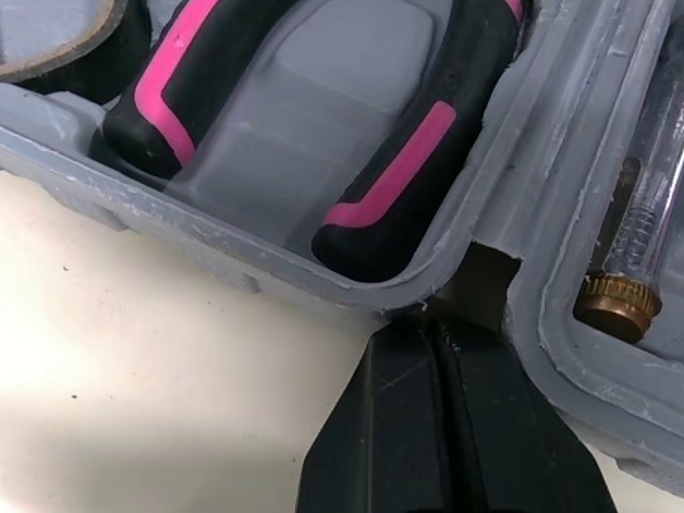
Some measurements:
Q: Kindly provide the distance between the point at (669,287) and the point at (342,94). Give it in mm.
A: 65
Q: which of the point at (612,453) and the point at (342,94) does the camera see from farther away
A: point at (342,94)
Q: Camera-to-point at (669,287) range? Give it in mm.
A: 94
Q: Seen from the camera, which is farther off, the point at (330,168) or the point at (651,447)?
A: point at (330,168)
